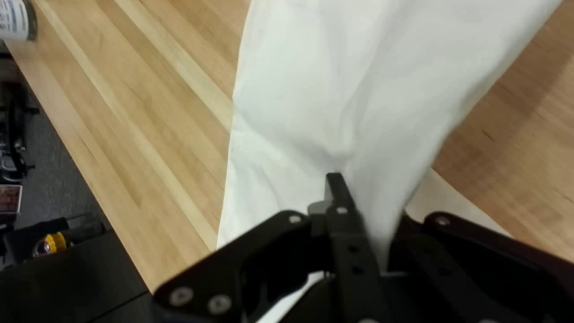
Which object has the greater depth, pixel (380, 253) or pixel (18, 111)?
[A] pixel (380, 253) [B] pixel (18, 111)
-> B
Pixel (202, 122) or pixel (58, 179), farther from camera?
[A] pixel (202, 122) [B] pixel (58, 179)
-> B
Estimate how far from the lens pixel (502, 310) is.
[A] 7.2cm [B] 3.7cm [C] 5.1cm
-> A
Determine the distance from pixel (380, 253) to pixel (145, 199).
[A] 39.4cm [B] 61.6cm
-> A
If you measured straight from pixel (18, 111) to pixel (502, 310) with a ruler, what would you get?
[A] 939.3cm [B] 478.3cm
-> B
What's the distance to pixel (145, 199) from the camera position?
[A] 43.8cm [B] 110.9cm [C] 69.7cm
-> A
